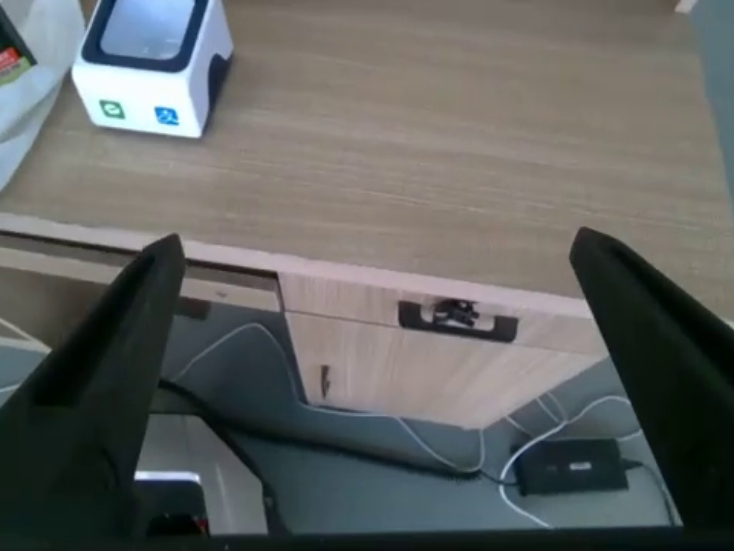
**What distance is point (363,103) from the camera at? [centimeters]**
43.6 centimeters

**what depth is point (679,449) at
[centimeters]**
8.6 centimeters

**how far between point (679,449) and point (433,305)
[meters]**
0.319 meters

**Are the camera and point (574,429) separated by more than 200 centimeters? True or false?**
False

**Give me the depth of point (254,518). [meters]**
0.720 meters

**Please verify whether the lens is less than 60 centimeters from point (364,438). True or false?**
False

